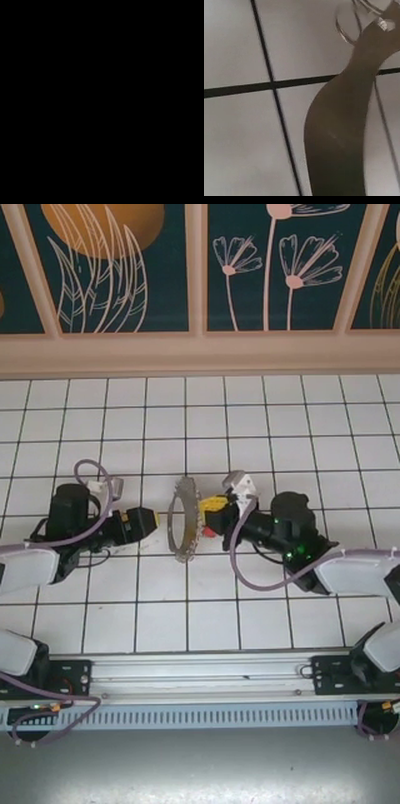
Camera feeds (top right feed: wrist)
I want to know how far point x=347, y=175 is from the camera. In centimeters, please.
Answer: 12.6 cm
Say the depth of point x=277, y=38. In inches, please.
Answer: 7.9 in
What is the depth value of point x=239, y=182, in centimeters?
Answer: 16.2 cm
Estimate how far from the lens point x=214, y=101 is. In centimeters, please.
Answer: 16.2 cm
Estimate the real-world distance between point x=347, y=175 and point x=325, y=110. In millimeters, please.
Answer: 23 mm
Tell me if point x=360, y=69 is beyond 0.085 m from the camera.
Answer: yes
